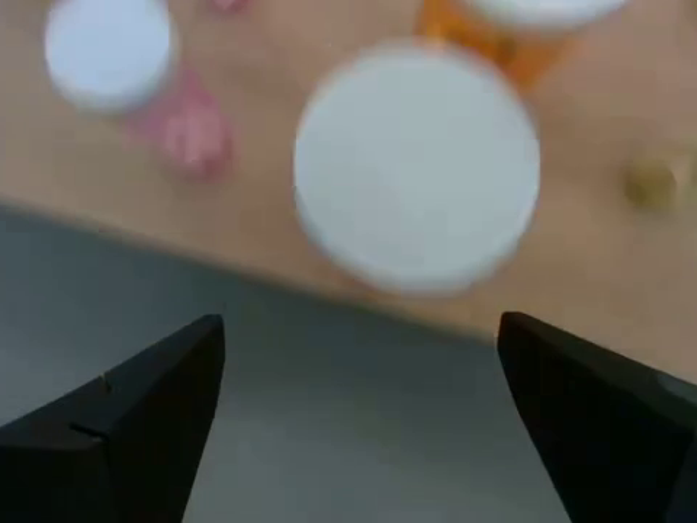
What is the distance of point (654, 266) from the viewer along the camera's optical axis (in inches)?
5.86

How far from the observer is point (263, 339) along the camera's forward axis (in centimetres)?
19.0

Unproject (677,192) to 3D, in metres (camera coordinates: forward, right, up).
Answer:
(0.142, 0.097, 0.020)

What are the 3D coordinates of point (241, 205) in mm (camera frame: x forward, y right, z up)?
(151, -34, 18)

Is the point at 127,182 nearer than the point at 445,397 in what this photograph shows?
Yes

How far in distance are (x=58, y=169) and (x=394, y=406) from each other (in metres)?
0.148

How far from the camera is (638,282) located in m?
0.148

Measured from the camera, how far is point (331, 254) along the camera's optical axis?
0.277 feet

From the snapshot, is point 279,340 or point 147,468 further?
point 279,340

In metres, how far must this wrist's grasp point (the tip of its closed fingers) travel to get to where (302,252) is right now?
0.050

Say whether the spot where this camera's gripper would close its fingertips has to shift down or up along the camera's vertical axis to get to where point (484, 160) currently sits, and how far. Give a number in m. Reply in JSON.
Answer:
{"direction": "up", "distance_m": 0.036}

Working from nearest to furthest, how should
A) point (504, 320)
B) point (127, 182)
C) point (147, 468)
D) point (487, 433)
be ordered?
point (147, 468), point (504, 320), point (127, 182), point (487, 433)

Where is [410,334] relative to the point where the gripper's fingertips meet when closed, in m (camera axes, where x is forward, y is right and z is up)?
(0.080, 0.018, -0.011)

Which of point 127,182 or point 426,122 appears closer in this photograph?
point 426,122

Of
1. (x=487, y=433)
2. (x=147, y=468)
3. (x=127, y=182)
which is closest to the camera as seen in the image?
(x=147, y=468)

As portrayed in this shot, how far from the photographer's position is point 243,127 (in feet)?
0.504

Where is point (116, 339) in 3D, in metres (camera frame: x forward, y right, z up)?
(0.191, -0.096, -0.032)

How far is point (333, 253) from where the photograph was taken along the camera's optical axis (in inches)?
3.26

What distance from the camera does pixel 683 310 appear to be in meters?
0.147

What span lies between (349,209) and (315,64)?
3.64 inches

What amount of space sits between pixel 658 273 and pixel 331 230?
0.119 meters

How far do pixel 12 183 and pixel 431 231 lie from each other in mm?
147

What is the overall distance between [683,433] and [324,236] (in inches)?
2.29

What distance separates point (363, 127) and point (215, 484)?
0.159 meters

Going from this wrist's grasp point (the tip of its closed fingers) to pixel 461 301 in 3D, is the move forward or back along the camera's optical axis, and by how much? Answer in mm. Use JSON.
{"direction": "forward", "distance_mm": 38}

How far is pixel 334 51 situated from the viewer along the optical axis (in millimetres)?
156

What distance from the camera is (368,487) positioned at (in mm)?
182
